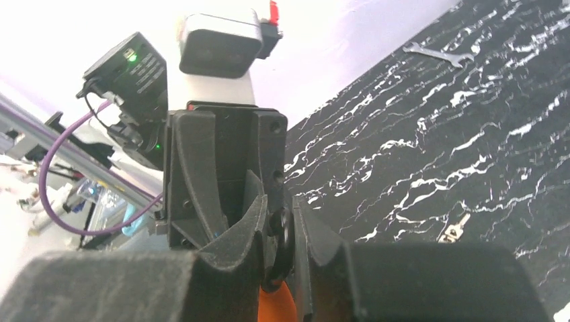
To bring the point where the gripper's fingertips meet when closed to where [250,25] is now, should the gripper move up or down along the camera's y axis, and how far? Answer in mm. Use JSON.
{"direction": "up", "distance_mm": 96}

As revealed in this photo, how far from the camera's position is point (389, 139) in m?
0.540

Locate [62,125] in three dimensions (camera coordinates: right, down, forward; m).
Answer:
(-0.329, -0.058, 0.426)

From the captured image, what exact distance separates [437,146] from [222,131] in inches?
16.14

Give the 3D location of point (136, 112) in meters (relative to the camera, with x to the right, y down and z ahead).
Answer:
(-0.119, -0.041, 0.232)

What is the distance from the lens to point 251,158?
196 mm

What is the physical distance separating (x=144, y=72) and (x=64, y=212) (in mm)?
1258

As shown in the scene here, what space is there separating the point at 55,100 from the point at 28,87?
0.047m

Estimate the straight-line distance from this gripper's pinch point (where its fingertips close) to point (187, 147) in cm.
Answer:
6.2

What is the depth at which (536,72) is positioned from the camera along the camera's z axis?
18.32 inches

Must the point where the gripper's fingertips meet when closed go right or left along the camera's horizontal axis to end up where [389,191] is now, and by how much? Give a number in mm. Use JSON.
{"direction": "right", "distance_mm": 170}

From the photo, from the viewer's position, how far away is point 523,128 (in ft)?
1.370

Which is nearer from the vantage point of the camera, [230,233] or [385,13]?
[230,233]

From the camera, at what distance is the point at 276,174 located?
7.56 inches

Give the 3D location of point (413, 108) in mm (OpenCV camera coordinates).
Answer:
(246, -108, 560)

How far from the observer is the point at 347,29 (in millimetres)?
711

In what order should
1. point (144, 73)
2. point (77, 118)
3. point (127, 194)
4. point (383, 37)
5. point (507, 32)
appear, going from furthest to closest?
1. point (383, 37)
2. point (127, 194)
3. point (507, 32)
4. point (77, 118)
5. point (144, 73)

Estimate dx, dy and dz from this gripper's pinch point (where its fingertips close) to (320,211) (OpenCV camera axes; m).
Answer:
(0.064, 0.066, 0.370)

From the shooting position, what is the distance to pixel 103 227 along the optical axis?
2.916 ft

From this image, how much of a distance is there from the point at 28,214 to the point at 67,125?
41.12 inches

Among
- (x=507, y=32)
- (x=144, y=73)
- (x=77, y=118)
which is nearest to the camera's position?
(x=144, y=73)

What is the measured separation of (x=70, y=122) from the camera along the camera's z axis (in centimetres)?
42.1

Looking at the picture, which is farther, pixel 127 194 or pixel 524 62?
pixel 127 194

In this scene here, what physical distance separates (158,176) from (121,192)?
10.0 centimetres

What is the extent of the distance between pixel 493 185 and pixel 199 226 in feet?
1.285

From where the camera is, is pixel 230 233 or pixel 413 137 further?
pixel 413 137

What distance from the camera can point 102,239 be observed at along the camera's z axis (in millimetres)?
890
